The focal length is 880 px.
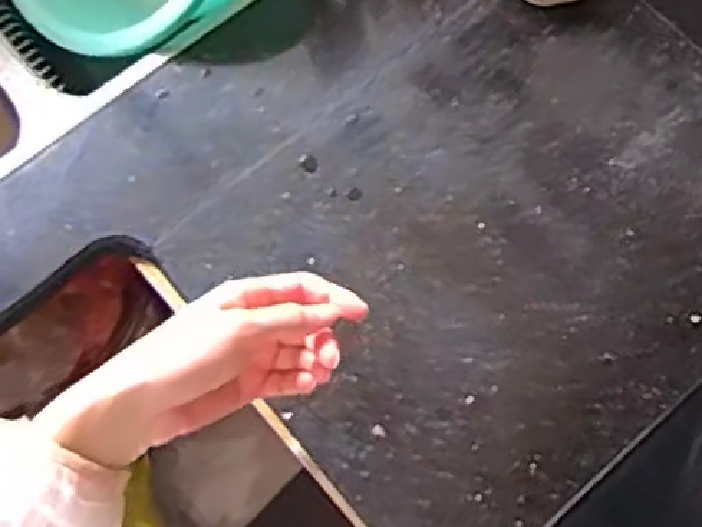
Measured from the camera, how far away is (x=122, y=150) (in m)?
0.815

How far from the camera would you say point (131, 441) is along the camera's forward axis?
0.492 m

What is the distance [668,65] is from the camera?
2.525ft

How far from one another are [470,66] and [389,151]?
0.359 feet

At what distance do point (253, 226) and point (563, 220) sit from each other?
0.878ft

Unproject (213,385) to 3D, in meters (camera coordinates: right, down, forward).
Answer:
(-0.072, 0.066, 0.503)

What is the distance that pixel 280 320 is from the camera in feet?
1.655

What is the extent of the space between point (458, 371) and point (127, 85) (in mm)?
399

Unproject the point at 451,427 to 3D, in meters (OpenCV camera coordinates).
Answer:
(0.083, 0.129, 0.703)

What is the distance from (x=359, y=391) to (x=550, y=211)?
0.222 metres

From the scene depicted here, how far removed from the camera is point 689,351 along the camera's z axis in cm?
69.0

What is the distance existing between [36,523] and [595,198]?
49.6cm

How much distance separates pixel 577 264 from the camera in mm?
730

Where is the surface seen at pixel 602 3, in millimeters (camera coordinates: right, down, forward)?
(236, -243, 793)

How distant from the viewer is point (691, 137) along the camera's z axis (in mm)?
750

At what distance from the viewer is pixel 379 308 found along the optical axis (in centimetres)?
73.1

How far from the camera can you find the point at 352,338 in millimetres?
726

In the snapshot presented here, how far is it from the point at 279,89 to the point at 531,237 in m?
0.269
